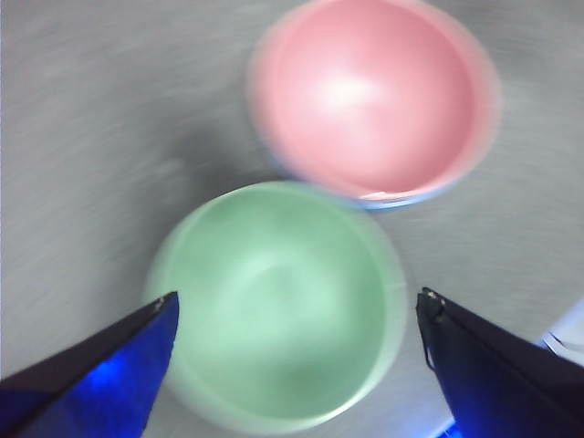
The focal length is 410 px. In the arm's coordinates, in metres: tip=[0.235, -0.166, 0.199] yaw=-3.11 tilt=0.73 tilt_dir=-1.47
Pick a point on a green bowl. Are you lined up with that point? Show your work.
Green bowl: pixel (286, 278)
Going straight down, the gripper lands at: (314, 344)
Offset right in the picture ≈ -0.020 m
Offset up in the picture ≈ 0.049 m
Picture right, in the arm's axes = (cos(yaw), sin(yaw)) = (cos(-3.11), sin(-3.11)) = (-1.000, -0.032)
Picture up, in the arm's axes = (-sin(yaw), cos(yaw)) = (0.032, -1.000)
Move = offset right × picture right + offset up × picture up = -0.020 × (-1.000, -0.032) + 0.049 × (0.032, -1.000) = (0.022, -0.048) m
Target = tip + move = (0.235, -0.166) + (0.022, -0.048) = (0.257, -0.214) m
Distance to move = √(0.022² + (-0.048)²) = 0.053 m
Lined up (within 0.02 m)? 0.053 ≥ 0.02, so no
